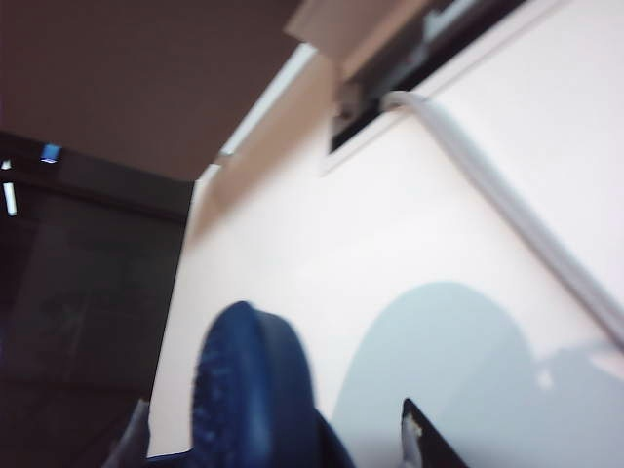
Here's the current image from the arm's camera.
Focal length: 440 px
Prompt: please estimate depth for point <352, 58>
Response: 0.37 m.

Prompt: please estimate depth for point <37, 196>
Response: 2.61 m.

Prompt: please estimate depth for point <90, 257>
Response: 2.67 m.

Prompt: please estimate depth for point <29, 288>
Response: 2.48 m.

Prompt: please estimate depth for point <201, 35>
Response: 0.41 m.

